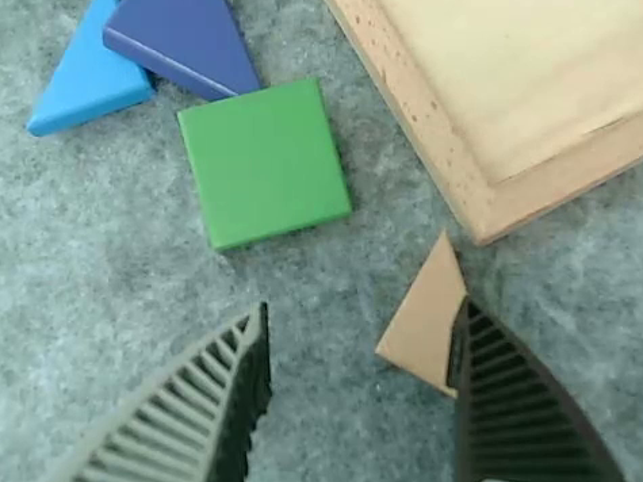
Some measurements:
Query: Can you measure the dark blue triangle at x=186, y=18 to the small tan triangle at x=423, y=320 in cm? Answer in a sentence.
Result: The distance is about 9 centimeters.
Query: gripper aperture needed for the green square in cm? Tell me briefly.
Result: About 3 centimeters, judging by the image.
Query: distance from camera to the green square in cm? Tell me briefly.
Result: Close to 13 centimeters.
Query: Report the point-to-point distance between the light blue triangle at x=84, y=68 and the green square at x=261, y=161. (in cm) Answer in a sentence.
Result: I'd say 5 centimeters.
